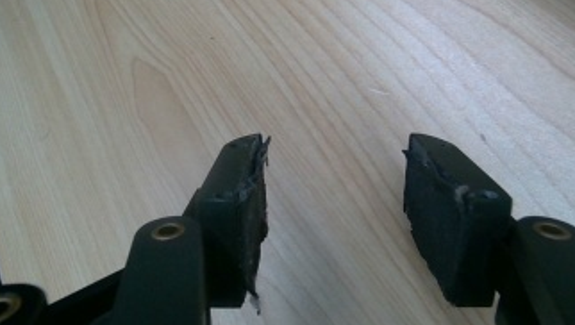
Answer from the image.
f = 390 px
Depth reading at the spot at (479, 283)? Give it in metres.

The spot at (479, 283) lies at roughly 0.075 meters from the camera.

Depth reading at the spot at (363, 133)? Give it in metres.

The spot at (363, 133) lies at roughly 0.142 meters from the camera.

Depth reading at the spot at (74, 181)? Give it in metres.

The spot at (74, 181) lies at roughly 0.202 meters from the camera.

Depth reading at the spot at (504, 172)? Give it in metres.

The spot at (504, 172) lies at roughly 0.120 meters from the camera.

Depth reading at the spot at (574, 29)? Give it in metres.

The spot at (574, 29) lies at roughly 0.119 meters from the camera.

